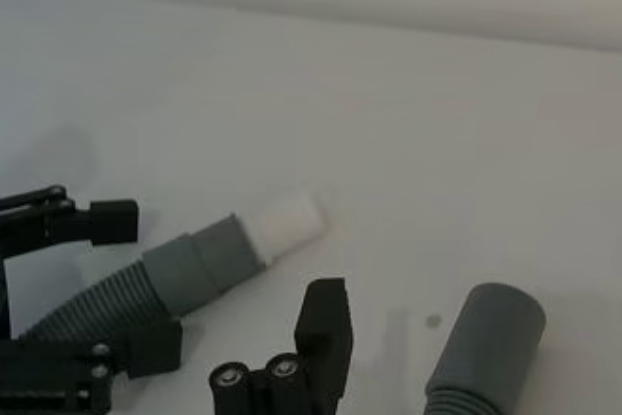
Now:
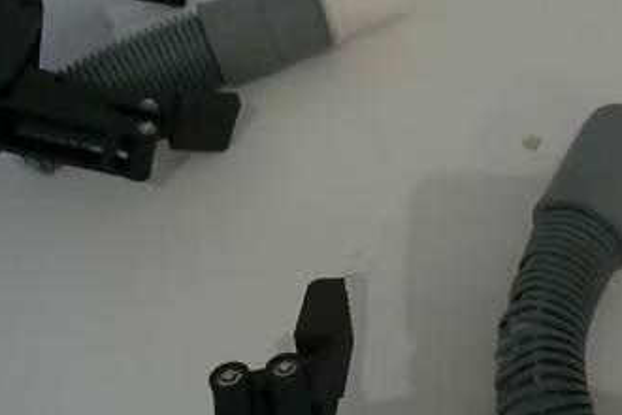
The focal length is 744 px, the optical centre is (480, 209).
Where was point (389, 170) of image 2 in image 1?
hidden
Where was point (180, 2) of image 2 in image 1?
[133, 240]
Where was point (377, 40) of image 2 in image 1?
[301, 253]
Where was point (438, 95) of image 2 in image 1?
[355, 295]
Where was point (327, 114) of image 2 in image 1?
[260, 328]
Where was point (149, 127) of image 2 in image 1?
[102, 369]
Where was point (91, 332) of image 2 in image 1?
out of view
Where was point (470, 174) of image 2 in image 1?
[385, 364]
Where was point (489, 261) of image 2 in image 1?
out of view
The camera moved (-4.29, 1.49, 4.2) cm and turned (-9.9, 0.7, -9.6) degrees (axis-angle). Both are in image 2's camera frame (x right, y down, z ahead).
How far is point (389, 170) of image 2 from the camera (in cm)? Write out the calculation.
In image 1: hidden, so can't triangulate
Estimated depth ≈ 25.7 cm
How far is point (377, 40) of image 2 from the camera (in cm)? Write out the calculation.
In image 1: (301, 253)
Lens distortion: small
Without the rotation = (301, 253) rotated by (9.9, -0.7, 9.6) degrees = (296, 93)
Disparity in x = 296 − 377 = -81 px
Pixels from centre = 296 − 480 = -184 px
Depth = (focal length × move right − pixels from centre × move ahead) / disparity = (744 × (-4.29) − (-184) × 4.2) / (-81) = (-3191.76 − (-772.8)) / (-81) = -2418.96 / (-81) = 29.9 cm
